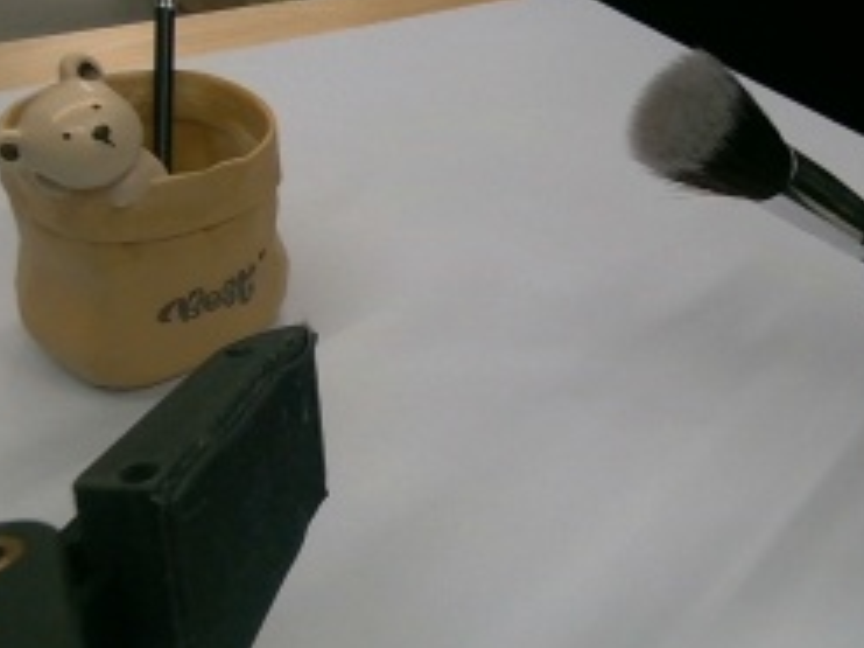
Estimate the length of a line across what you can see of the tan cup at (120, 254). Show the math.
Actual size ≈ 8.9 cm
Endpoints: (23, 308), (279, 169)
Apparent size = √((279 − 23)² + (308 − 169)²) = 291 px
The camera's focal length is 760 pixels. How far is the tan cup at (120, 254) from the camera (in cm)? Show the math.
Distance = focal length × actual size / apparent size = 760 × 8.9 / 291 = 23.2 cm
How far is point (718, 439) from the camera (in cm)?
28.4
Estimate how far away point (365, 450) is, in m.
0.25
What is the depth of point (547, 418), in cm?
27.6
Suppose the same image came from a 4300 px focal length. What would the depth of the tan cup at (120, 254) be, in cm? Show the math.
Distance = focal length × actual size / apparent size = 4300 × 8.9 / 291 = 131.5 cm
